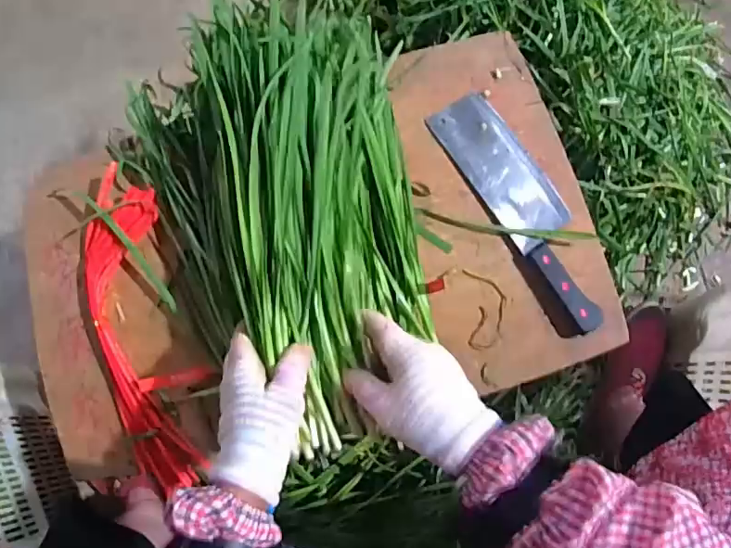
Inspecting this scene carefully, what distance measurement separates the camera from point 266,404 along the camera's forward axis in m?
0.401

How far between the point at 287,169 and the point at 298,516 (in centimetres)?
49.8

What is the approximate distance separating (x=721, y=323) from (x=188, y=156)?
0.662 meters

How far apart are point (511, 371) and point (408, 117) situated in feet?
0.919

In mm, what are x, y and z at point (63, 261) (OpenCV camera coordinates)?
(-341, -6, 584)

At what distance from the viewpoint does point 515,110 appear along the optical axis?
1.921 feet

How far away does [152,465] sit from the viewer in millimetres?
527

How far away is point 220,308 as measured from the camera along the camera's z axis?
515 mm

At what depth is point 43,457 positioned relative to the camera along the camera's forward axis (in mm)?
733

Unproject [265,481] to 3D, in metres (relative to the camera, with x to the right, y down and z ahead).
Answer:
(-0.069, 0.150, 0.385)

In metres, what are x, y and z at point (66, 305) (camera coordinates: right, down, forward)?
(-0.331, 0.043, 0.577)

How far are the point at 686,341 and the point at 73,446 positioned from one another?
0.799m

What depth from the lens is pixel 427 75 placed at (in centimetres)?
59.3

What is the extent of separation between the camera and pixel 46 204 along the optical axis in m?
0.599

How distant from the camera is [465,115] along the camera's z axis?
1.902 feet

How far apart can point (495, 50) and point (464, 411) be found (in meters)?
0.410

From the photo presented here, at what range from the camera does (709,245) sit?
839 mm

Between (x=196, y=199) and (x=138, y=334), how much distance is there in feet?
0.526
